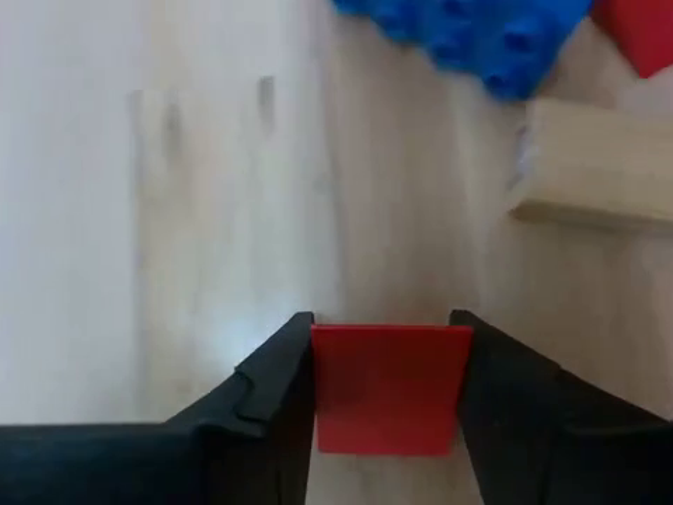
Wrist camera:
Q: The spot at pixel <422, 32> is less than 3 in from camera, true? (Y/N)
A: N
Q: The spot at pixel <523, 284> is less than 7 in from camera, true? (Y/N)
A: Y
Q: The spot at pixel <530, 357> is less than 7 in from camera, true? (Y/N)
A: Y
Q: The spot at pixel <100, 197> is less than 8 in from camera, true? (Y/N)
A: Y
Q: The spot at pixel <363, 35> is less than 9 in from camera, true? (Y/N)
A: Y
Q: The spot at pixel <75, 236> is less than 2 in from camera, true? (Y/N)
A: N
